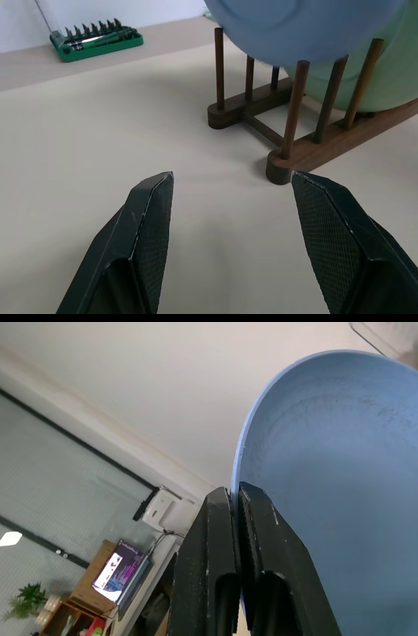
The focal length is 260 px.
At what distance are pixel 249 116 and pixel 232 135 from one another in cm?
2.9

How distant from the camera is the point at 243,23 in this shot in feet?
0.616

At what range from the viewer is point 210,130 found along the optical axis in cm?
27.5

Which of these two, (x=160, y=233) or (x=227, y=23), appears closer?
(x=160, y=233)

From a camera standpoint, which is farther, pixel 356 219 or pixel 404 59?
pixel 404 59

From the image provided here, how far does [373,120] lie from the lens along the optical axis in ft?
0.828

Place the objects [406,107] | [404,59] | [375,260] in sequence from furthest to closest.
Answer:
1. [406,107]
2. [404,59]
3. [375,260]

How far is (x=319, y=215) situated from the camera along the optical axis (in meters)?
0.080

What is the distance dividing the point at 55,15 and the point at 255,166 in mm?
538

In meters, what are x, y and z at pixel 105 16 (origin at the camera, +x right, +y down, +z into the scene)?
(-0.225, -0.308, 0.557)

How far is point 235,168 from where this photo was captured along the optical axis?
22.7cm

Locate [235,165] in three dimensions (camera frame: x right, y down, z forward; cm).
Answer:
(2.3, 0.7, 23.1)

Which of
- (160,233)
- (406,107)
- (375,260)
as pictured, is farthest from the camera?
(406,107)

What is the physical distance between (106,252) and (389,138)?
0.941ft

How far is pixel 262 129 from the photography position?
259mm

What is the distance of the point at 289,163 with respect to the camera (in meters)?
0.212

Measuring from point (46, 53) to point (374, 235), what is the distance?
0.612 m

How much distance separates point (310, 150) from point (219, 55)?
12.3cm

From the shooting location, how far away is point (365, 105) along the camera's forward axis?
0.772 ft

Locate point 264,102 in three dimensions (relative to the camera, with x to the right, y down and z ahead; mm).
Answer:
(63, -64, 297)

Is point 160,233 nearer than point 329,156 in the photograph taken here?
Yes

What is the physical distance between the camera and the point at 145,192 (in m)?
0.077

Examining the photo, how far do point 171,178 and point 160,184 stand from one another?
0.058 ft
